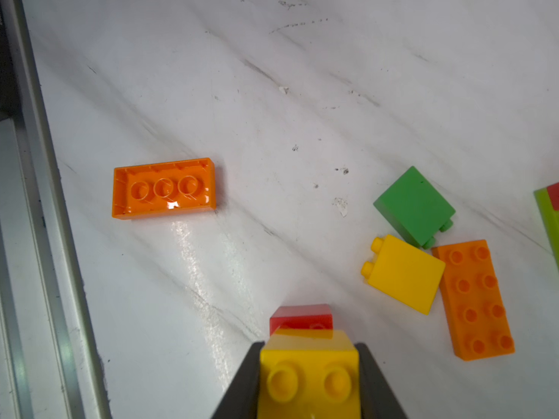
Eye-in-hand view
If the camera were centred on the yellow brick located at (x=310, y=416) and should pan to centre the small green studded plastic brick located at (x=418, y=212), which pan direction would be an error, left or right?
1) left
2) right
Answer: 1)
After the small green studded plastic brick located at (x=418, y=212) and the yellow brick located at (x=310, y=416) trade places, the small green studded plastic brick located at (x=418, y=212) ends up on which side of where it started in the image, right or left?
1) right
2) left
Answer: 2)
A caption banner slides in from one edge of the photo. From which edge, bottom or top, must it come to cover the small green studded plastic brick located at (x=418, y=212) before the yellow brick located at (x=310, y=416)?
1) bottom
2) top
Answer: 2)
